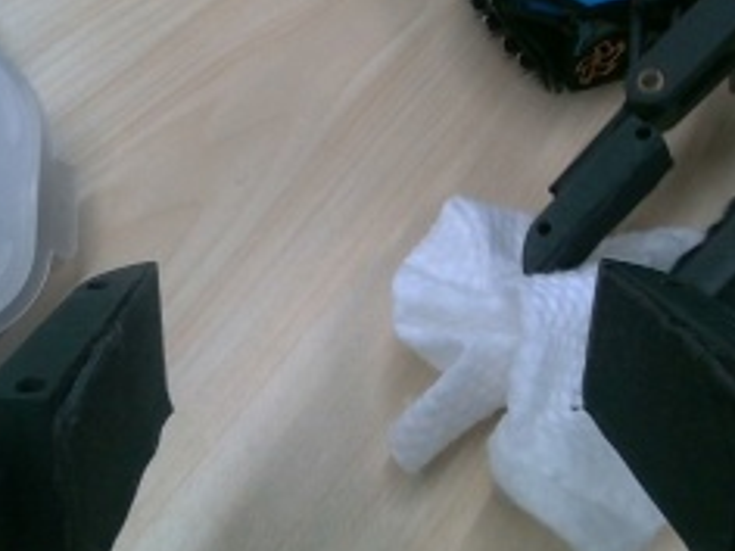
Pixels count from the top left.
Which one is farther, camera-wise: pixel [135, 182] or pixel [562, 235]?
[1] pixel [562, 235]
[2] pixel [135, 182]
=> [2]
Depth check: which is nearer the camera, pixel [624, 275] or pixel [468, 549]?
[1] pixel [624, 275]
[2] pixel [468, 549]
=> [1]
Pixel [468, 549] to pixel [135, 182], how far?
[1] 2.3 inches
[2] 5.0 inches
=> [2]
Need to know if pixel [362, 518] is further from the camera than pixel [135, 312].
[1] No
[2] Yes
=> [2]
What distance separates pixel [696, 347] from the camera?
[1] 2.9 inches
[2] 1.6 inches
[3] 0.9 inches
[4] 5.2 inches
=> [1]
